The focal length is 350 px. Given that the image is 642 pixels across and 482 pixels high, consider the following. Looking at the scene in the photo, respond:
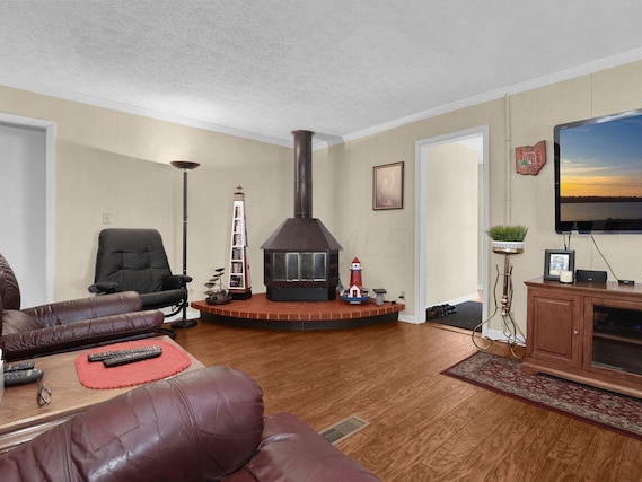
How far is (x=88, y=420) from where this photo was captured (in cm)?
68

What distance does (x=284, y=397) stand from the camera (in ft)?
7.29

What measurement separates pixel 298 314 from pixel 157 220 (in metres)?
1.96

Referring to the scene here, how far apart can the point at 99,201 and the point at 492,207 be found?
13.1ft

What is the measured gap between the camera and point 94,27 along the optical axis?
7.99 feet

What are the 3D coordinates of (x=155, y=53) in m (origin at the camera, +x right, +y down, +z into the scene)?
(-1.27, -1.44, 2.74)

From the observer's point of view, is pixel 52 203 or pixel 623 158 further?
pixel 52 203

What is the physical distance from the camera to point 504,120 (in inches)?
130

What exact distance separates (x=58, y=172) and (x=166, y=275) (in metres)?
1.41

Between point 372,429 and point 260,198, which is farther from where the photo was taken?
point 260,198

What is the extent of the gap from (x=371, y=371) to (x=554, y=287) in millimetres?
1443

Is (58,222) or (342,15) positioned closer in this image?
(342,15)

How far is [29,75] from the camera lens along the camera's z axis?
3.16 meters

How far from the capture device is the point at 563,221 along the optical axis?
9.38 feet

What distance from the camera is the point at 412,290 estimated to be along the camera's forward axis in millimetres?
4105

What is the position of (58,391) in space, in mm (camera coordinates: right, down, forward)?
(-791, 452, 1085)

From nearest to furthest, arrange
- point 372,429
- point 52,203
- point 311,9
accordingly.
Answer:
point 372,429
point 311,9
point 52,203

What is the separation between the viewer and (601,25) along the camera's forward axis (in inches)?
89.1

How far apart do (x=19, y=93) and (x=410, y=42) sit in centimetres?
349

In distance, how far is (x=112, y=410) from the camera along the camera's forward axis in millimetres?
696

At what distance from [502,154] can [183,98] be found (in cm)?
323

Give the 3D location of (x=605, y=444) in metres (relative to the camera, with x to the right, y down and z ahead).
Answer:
(1.41, 1.01, 1.69)

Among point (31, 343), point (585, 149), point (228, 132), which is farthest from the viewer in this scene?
point (228, 132)
